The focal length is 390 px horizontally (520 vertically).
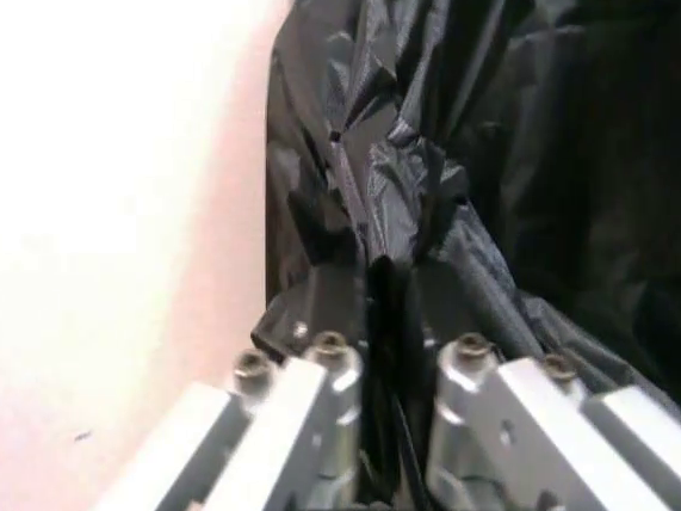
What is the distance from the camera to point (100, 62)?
0.198m

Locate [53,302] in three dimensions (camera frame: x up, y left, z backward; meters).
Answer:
(-0.020, 0.161, -0.216)

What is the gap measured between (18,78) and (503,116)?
243 mm

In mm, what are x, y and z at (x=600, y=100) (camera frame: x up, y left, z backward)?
(61, -137, -200)

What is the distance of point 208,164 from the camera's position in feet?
0.720

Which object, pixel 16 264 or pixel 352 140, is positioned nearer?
pixel 352 140

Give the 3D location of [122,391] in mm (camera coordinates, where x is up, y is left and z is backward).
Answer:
(-62, 133, -234)

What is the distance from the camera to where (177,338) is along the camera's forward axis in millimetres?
236

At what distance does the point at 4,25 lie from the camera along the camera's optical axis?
0.610 feet

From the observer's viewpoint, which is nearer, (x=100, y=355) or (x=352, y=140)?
(x=352, y=140)

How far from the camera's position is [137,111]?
0.206 metres

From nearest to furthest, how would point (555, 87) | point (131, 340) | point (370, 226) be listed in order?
point (370, 226)
point (555, 87)
point (131, 340)

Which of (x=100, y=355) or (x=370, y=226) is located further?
(x=100, y=355)

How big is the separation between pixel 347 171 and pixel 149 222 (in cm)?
13.9

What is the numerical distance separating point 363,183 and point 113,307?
17.2 cm

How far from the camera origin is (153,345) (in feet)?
0.765

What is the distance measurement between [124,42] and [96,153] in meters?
0.046

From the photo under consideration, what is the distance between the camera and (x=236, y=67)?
212 millimetres

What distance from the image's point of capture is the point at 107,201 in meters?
0.212

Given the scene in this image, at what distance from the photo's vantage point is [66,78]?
7.71 inches

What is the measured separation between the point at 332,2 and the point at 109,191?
0.474 ft

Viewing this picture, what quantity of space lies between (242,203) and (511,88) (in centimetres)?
15.3

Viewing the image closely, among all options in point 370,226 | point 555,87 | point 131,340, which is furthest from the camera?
point 131,340
